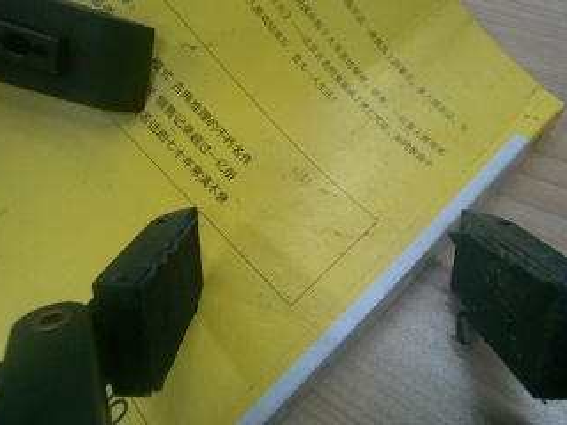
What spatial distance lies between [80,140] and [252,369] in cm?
8.6

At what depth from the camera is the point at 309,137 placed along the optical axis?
12.5 centimetres

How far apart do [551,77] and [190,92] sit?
0.434 feet

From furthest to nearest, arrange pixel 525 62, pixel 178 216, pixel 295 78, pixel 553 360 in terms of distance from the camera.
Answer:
pixel 525 62
pixel 295 78
pixel 178 216
pixel 553 360

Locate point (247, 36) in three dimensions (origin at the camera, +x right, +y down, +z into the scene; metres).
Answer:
(-0.012, -0.057, 0.124)

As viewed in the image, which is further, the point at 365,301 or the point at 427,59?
the point at 427,59

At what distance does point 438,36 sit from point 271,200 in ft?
0.275

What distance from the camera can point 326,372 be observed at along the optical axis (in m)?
0.101

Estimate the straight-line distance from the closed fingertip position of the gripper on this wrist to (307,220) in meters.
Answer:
0.007

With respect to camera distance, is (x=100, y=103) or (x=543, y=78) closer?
(x=100, y=103)

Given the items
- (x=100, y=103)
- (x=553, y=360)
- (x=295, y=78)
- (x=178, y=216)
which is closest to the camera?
(x=553, y=360)

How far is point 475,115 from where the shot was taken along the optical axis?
11.9 centimetres

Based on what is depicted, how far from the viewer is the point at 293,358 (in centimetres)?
9.6

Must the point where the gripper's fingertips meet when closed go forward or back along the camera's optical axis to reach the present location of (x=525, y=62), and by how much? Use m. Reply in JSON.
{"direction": "forward", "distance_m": 0.036}

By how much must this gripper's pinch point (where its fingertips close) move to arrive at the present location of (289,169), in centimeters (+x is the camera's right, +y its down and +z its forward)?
(-1.0, -2.0, 1.0)

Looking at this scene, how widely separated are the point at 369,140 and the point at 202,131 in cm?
5.3

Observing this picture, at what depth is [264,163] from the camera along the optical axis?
123 millimetres

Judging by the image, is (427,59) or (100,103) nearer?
(100,103)

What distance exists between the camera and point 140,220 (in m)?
0.120

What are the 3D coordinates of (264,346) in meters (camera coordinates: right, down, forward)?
(-0.005, 0.034, 0.099)

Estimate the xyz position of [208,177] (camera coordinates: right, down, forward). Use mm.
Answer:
(-24, -11, 122)

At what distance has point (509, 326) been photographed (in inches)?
2.75

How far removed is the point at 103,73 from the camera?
0.338 ft

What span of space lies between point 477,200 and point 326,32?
0.074 m

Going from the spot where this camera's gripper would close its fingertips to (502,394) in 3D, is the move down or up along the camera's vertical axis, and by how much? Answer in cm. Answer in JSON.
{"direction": "down", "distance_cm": 3.7}

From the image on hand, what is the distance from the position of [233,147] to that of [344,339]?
6.7 cm

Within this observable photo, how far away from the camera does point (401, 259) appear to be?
10.0 cm
